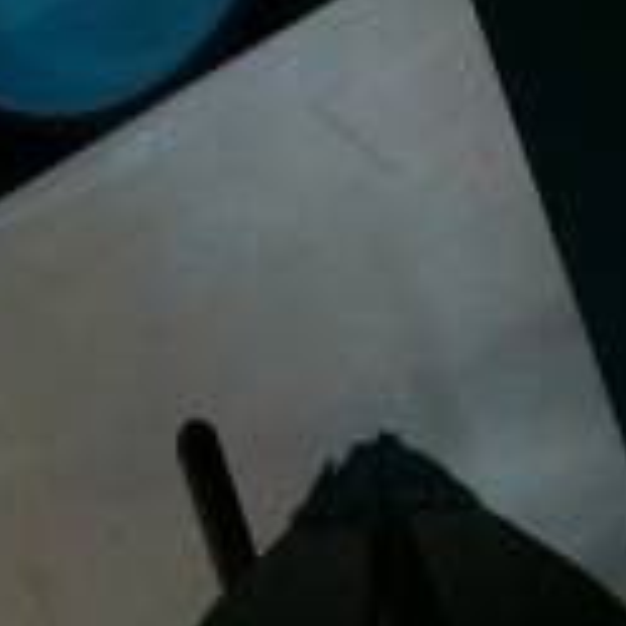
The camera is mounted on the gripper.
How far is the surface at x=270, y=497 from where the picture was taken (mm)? 137 millimeters
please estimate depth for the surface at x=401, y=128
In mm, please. 142 millimeters
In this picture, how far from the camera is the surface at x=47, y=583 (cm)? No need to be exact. 14 centimeters
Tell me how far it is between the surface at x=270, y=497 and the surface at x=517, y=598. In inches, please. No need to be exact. 2 inches
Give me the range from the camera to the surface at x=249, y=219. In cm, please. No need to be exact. 14 centimeters
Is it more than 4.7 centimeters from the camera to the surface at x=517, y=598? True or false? True
